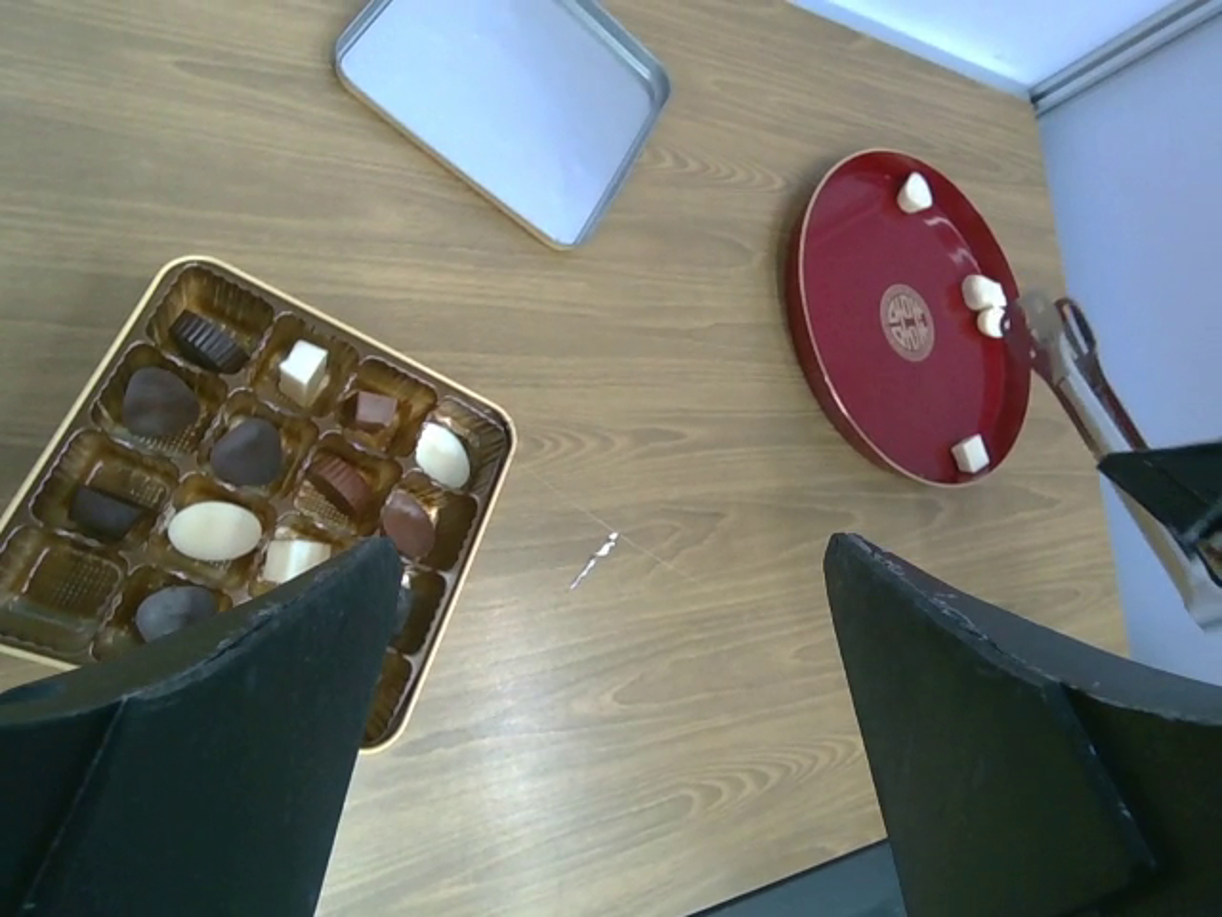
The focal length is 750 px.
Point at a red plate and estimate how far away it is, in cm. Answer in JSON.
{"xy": [905, 377], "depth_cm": 65.2}
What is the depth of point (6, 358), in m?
0.34
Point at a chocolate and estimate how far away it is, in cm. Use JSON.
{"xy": [159, 402], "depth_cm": 33.8}
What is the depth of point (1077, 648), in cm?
8.8
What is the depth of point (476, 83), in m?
0.48
